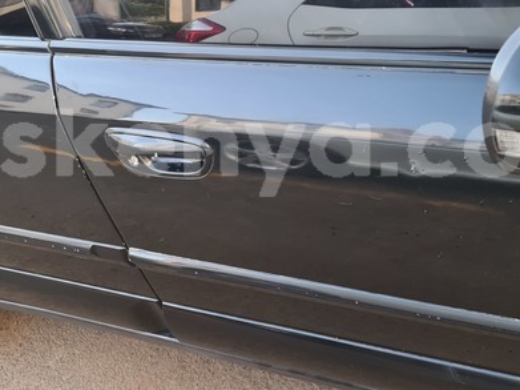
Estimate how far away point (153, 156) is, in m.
1.115
